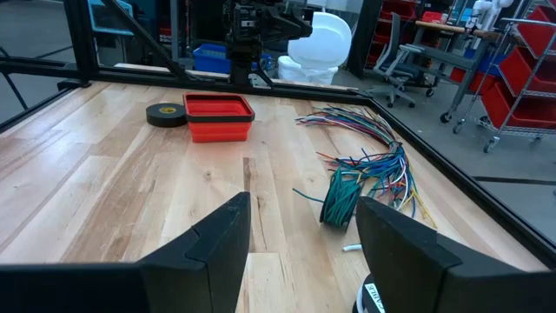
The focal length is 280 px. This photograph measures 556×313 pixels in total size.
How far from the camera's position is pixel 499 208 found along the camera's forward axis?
15.96 inches

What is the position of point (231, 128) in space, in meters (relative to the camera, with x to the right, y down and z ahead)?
(-0.082, -0.051, 0.483)

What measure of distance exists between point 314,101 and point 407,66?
331.0 centimetres

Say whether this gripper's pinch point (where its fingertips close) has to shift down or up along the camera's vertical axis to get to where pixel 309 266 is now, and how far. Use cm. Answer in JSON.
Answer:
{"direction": "down", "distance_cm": 9.3}

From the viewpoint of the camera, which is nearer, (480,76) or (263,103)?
(263,103)

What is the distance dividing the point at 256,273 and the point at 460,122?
345.6 centimetres

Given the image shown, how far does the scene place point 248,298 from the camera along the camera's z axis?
9.79 inches

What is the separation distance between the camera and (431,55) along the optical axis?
341.1 cm

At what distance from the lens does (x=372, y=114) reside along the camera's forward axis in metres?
0.739

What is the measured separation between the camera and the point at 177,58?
8.387 ft

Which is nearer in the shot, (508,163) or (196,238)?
(196,238)

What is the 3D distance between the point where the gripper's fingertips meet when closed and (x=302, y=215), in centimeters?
25.4

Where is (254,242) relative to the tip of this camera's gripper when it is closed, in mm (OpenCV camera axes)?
(-38, 73, 198)

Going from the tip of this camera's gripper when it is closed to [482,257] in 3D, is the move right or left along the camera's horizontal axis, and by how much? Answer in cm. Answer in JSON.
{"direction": "right", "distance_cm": 3.5}

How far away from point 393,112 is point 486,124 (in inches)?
36.13

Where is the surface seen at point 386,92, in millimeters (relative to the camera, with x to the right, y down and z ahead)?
(1420, -868, 3733)

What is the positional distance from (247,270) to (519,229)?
36.7 cm

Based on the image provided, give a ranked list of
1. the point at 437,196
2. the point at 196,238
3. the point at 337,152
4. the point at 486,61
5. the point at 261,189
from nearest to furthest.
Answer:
the point at 196,238 < the point at 261,189 < the point at 437,196 < the point at 337,152 < the point at 486,61

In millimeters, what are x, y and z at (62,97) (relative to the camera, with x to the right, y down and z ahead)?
(-434, -121, 560)

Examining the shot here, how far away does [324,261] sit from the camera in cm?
29.8

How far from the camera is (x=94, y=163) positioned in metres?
0.389

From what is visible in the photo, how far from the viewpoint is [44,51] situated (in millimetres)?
3174

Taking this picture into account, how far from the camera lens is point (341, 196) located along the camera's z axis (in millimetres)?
314

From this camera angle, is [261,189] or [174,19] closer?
[261,189]

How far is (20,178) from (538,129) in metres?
3.598

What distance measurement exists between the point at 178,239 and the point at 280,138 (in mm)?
477

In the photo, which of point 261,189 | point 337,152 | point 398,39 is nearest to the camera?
point 261,189
